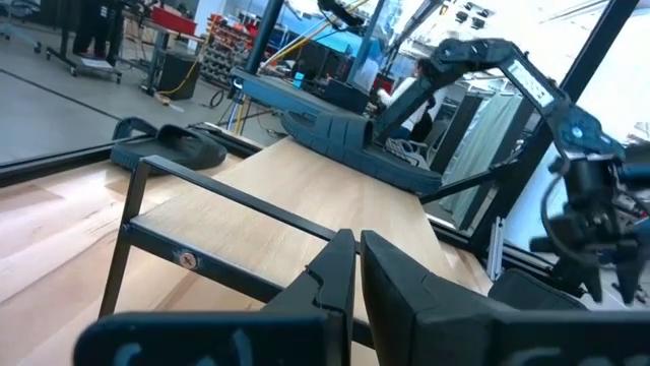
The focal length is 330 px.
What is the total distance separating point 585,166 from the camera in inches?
18.92

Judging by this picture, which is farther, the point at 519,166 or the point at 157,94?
the point at 157,94

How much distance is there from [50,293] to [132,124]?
437 mm

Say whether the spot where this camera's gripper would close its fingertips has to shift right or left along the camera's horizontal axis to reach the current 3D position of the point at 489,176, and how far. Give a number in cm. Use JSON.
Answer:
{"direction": "right", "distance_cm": 35.7}

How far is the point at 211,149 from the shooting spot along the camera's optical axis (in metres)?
0.632

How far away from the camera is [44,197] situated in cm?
37.1

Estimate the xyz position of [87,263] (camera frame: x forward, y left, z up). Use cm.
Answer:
(31.1, 22.9, -7.4)

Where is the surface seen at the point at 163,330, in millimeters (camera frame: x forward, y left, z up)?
(33, 17, -15)

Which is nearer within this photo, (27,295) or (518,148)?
(27,295)

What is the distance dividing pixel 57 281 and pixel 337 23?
3.954ft

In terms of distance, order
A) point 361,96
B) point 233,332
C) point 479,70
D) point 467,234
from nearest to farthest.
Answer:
point 233,332 → point 479,70 → point 467,234 → point 361,96

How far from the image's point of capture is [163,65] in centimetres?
331.9

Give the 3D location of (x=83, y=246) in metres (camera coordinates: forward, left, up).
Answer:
(0.329, 0.247, -0.061)

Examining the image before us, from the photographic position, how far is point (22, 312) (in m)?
0.246

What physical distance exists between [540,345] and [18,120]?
2824mm

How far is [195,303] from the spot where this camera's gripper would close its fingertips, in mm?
265

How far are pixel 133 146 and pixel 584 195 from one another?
70.7 cm

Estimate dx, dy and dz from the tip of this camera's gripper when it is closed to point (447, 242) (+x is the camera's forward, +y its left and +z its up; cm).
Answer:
(66.1, -27.1, -11.4)

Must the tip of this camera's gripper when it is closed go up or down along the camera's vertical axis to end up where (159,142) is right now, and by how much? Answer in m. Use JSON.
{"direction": "up", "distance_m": 0.100}

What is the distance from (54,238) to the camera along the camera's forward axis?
12.71 inches

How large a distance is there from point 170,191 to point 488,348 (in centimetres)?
52.5

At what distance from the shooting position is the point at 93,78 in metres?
3.294

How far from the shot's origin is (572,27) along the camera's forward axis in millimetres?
3335

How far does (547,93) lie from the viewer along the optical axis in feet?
1.715

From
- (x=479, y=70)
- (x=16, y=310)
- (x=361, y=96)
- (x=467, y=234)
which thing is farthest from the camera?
(x=361, y=96)

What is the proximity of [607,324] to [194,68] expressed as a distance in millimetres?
4003

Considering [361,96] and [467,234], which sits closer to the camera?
[467,234]
